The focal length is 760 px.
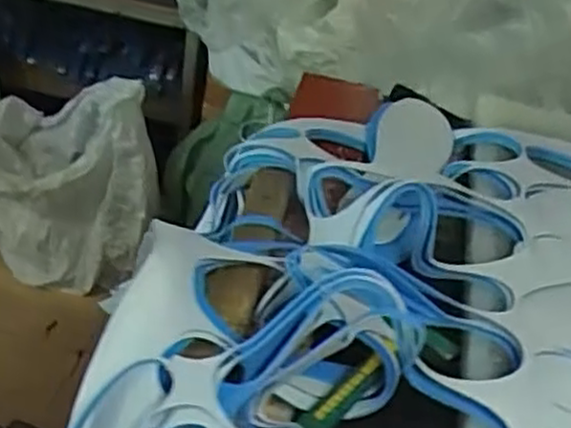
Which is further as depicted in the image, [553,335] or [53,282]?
[53,282]

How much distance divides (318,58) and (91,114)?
0.565 m

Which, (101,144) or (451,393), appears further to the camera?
(101,144)

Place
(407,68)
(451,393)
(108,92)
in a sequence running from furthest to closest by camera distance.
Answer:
(108,92)
(407,68)
(451,393)

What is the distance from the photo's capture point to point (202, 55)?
5.464 ft

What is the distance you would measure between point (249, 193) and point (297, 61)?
67.0 cm

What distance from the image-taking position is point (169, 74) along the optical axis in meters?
1.727

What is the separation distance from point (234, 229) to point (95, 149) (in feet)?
3.520

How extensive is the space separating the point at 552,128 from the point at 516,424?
0.574 meters

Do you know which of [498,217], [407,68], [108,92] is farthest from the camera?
[108,92]

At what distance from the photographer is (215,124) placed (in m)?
1.712

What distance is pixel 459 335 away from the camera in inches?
27.48

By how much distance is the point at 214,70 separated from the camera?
1694 millimetres

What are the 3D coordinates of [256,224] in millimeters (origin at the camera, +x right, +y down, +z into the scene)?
(-28, 11, 733)

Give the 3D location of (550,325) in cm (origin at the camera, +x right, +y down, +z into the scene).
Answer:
(24.3, 10.2, 69.9)

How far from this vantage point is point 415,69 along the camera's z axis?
1.151m

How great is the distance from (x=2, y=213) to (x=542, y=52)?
1337 mm

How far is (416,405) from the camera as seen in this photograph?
639 millimetres

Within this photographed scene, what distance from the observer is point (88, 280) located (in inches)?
75.11

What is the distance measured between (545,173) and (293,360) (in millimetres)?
467

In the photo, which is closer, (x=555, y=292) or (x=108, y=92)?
(x=555, y=292)

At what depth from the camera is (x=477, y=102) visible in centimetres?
113.1

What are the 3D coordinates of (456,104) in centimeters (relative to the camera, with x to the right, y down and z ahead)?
(26.7, -17.1, 118.6)
